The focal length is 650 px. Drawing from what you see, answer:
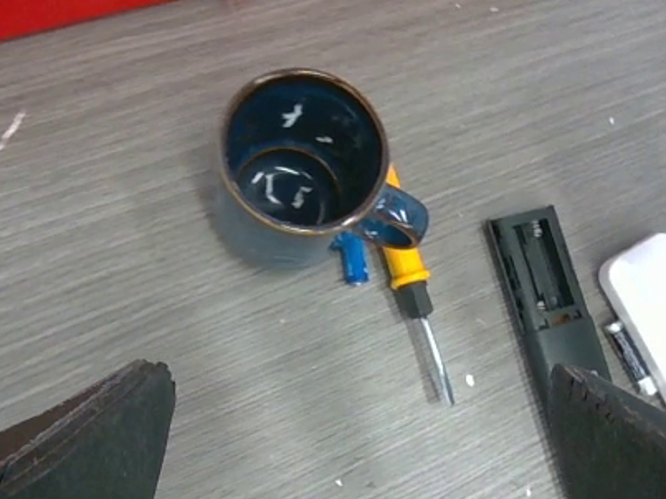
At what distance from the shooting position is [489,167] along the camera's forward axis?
34.1 centimetres

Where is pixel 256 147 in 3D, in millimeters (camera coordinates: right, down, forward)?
(-32, -43, 284)

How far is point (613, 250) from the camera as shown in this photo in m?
0.34

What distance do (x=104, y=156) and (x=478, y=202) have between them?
7.14 inches

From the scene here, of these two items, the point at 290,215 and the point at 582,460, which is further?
the point at 290,215

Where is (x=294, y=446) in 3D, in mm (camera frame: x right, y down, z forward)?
(-17, 89, 287)

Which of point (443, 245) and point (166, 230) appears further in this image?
point (443, 245)

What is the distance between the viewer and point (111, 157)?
30.4 cm

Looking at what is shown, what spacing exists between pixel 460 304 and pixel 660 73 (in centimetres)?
19.5

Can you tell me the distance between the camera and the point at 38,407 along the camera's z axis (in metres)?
0.27

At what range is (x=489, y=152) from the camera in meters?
0.34

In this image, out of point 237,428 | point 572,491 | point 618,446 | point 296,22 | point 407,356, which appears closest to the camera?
point 618,446

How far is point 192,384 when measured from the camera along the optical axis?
28.6 cm

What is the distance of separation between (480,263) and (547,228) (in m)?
0.04

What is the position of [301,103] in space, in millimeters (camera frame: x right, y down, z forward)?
(-12, -57, 261)

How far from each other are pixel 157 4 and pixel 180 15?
1.2 cm

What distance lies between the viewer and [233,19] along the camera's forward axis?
33.2cm

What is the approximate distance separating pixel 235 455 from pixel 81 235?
0.386 feet

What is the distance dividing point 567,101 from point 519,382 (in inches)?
6.30

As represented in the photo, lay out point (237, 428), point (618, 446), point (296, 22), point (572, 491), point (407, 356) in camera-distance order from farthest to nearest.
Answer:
1. point (296, 22)
2. point (407, 356)
3. point (237, 428)
4. point (572, 491)
5. point (618, 446)

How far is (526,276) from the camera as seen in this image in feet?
1.04

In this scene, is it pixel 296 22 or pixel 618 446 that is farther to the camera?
pixel 296 22

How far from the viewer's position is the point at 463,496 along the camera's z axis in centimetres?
29.6
